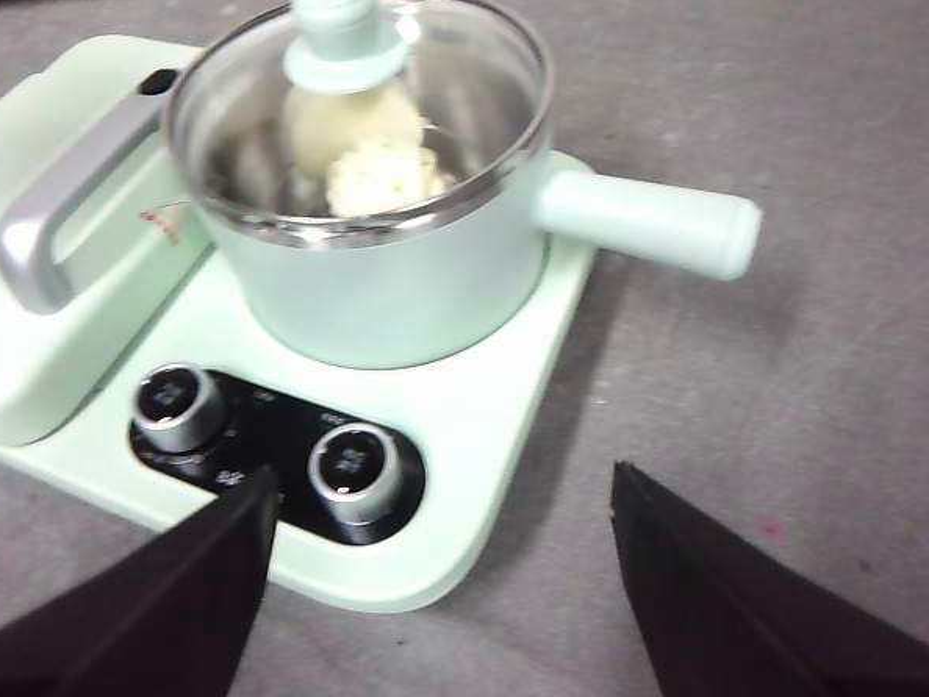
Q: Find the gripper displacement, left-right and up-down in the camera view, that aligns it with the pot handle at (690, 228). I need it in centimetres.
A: 9.2 to the right, 0.9 up
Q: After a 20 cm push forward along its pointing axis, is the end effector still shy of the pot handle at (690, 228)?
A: Nope.
